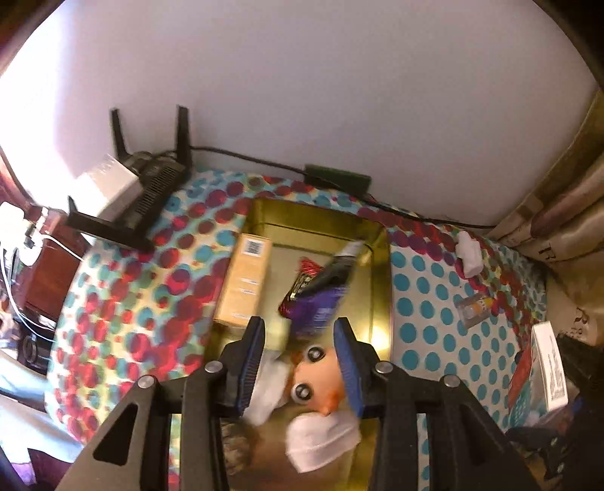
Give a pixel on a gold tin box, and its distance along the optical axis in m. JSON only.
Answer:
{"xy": [380, 272], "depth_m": 0.237}

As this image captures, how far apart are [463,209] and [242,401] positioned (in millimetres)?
415

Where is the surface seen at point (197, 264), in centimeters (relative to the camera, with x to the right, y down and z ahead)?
(-11.7, 0.5, 25.2)

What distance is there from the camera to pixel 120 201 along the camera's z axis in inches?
8.55

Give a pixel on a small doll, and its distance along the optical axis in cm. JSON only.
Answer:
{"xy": [317, 373], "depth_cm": 14.7}

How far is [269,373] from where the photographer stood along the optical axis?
0.169 m

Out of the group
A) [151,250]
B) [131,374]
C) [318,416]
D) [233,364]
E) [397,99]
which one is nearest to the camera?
[233,364]

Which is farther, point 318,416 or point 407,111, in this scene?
point 407,111

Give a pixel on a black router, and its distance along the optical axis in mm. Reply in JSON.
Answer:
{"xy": [147, 188], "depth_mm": 253}

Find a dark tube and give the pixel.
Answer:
(332, 268)

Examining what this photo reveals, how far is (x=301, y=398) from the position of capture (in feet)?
0.468

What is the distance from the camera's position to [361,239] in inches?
10.83

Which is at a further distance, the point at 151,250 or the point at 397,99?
the point at 151,250

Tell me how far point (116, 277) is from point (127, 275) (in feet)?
0.064

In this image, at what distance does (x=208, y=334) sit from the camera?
6.64 inches

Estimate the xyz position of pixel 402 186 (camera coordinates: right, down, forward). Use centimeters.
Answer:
(16.0, -11.4, 31.8)

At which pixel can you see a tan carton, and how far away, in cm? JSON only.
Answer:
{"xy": [245, 279], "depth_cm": 19.1}

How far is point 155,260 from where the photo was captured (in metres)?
0.247

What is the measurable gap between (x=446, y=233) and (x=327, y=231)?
21.5cm

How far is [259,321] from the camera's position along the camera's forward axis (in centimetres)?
11.1

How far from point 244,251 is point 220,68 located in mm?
229

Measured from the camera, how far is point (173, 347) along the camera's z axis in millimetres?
204

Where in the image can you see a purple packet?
[321, 309]
